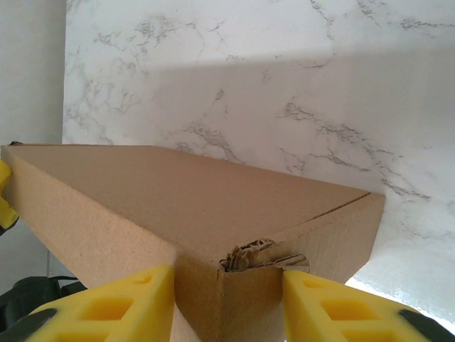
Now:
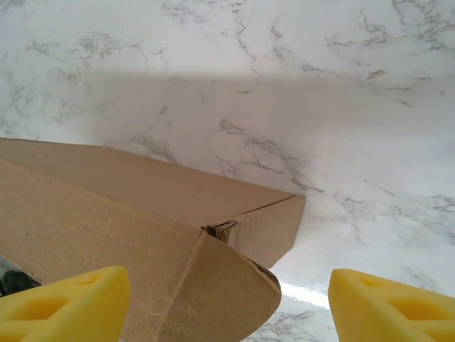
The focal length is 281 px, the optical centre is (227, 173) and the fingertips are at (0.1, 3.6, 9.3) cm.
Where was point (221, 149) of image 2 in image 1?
[286, 139]
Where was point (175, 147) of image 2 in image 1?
[233, 138]
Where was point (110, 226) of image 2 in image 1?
[131, 253]
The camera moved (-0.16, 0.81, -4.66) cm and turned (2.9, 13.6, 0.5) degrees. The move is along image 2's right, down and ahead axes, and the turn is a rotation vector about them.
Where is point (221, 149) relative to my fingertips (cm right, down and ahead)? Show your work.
Same point in image 1: (286, 139)
Lens distortion: small
With the camera's turn undone = (286, 139) rotated by (-2.9, -13.6, -0.5) degrees = (218, 154)
Disparity in y = 154 - 149 = 5 px, too small to triangulate
Depth by eye ~ 29.6 cm
Right of the camera = (x - centre x) * depth / focal length = (221 - 227) * 29.6 / 281 = -0.6 cm
Down from the camera = (y - centre y) * depth / focal length = (149 - 173) * 29.6 / 281 = -2.5 cm
From the fingertips = (right, down, depth) - fingertips = (-0.6, -2.5, 29.6) - (0.1, 3.6, 9.3) = (-0.7, -6.1, 20.3) cm
Is that point where the fingertips would close? no
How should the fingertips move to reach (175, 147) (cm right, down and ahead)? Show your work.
Same point in image 1: (233, 138)
Lens distortion: small
With the camera's turn undone = (233, 138) rotated by (-2.9, -13.6, -0.5) degrees = (165, 152)
Disparity in x = 165 - 175 = -10 px
Pixels from centre = 165 - 227 = -62 px
Depth = (focal length * move right - pixels from centre * move ahead) / disparity = (281 * (-0.16) - (-62) * (-4.66)) / (-10) = (-44.96 - 288.92) / (-10) = -333.88 / (-10) = 33.4 cm
Right of the camera = (x - centre x) * depth / focal length = (175 - 227) * 33.4 / 281 = -6.2 cm
Down from the camera = (y - centre y) * depth / focal length = (147 - 173) * 33.4 / 281 = -3.1 cm
From the fingertips = (right, down, depth) - fingertips = (-6.2, -3.1, 33.4) - (0.1, 3.6, 9.3) = (-6.3, -6.7, 24.1) cm
Is that point where the fingertips would close? no
